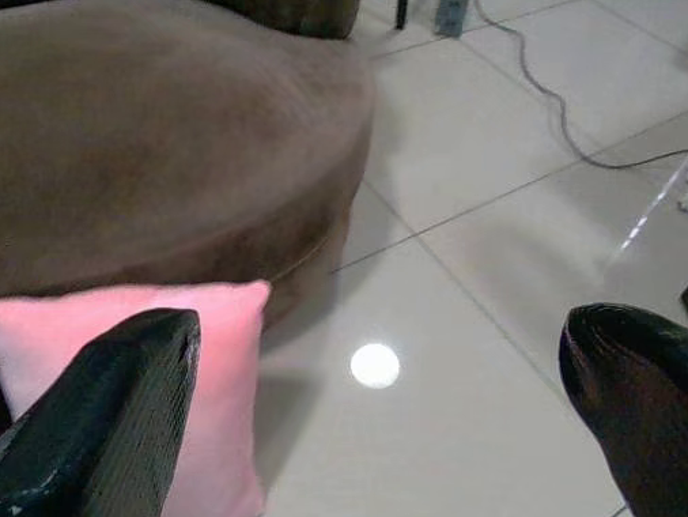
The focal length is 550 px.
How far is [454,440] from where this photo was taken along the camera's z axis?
832 mm

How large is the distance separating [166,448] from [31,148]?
0.585 metres

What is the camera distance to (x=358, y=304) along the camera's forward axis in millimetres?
974

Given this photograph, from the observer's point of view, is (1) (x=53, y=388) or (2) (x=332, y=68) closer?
(1) (x=53, y=388)

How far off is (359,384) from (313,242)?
265 mm

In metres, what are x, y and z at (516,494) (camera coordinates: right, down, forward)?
(0.249, 0.344, 0.789)

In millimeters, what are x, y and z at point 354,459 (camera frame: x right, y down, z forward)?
(14, 299, 807)

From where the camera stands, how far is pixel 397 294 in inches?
39.07

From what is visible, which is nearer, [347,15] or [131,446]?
[131,446]

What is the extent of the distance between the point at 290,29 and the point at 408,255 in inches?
17.85

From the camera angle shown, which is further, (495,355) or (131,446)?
(495,355)

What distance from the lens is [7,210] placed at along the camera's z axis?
0.533m

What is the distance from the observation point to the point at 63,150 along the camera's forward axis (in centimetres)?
57.3

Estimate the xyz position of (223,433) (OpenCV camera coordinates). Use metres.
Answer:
(-0.131, 0.190, 0.588)

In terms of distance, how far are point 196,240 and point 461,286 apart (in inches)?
22.57

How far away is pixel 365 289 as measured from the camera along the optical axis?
39.16 inches

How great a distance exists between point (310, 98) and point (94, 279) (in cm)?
33.9

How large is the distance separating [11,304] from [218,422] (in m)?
0.230

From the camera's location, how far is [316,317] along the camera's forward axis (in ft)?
3.118

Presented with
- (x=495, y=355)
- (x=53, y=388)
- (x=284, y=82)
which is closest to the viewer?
(x=53, y=388)

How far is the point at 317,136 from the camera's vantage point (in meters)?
0.671

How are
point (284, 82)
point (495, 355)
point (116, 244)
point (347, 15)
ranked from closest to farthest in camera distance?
1. point (116, 244)
2. point (284, 82)
3. point (347, 15)
4. point (495, 355)

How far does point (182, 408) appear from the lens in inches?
3.74
